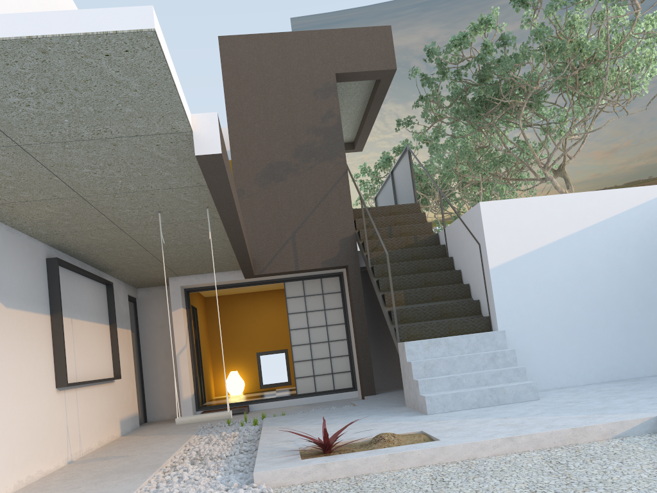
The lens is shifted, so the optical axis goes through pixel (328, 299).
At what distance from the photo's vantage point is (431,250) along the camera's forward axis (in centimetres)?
797

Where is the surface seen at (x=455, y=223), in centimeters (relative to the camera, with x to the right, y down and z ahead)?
(169, -101, 751)

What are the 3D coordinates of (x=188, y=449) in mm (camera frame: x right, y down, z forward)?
(-1431, 1526, 5807)

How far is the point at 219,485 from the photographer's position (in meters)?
3.85

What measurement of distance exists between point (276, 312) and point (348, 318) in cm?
306

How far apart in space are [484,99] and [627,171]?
41.3 feet

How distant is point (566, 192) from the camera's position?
896 centimetres

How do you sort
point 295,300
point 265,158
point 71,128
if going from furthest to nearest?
point 295,300
point 265,158
point 71,128

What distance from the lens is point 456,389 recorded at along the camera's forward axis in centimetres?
581

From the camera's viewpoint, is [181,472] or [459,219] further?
[459,219]

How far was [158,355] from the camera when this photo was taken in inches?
366

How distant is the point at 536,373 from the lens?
648 cm

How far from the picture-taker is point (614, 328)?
662cm

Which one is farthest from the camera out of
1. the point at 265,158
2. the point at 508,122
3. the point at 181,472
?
the point at 508,122

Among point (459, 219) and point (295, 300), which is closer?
point (459, 219)

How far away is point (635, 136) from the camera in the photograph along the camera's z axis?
18.6 meters

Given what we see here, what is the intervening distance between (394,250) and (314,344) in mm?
2222

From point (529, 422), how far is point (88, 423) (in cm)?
466

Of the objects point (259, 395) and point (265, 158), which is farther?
point (259, 395)

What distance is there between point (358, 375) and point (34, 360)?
4879mm

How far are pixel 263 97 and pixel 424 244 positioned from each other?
3.37 meters

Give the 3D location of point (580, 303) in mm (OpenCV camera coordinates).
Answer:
(2947, 38, 6611)

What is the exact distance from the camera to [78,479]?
15.3 feet
